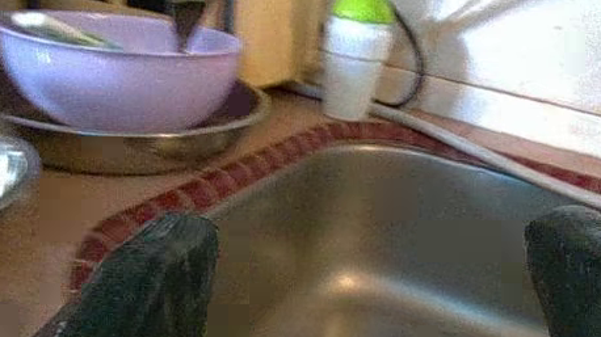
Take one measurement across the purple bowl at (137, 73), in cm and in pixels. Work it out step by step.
Real size ~ 12.8 cm
Edges: (4, 65), (234, 80)
Apparent size = sqrt((234 - 4)**2 + (80 - 65)**2) = 230 px
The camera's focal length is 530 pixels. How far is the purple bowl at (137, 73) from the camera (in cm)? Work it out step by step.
Depth = focal length * real size / apparent size = 530 * 12.8 / 230 = 29.5 cm
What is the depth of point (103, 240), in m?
0.232
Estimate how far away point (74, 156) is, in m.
0.273
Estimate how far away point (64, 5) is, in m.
0.453
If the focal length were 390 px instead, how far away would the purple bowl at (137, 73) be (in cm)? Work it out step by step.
Depth = focal length * real size / apparent size = 390 * 12.8 / 230 = 21.7 cm
